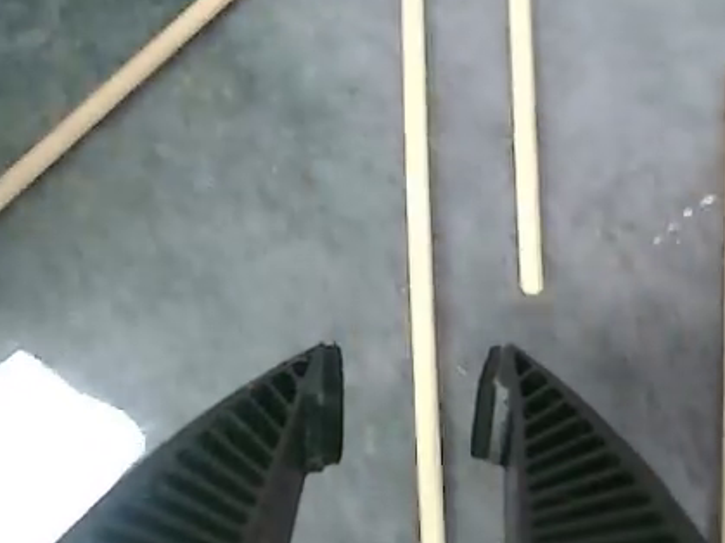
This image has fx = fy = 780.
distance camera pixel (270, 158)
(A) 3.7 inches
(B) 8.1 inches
(B) 8.1 inches
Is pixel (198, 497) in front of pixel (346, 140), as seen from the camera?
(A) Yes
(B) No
(A) Yes
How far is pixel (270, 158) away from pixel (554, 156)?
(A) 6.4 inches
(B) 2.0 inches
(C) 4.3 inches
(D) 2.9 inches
(D) 2.9 inches
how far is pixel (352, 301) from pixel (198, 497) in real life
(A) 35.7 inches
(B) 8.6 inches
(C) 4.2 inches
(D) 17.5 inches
(C) 4.2 inches
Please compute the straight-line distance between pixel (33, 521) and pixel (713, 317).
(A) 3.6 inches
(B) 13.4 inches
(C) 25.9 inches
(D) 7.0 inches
(D) 7.0 inches
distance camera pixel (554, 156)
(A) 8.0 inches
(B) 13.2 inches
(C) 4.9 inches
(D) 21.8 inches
(A) 8.0 inches
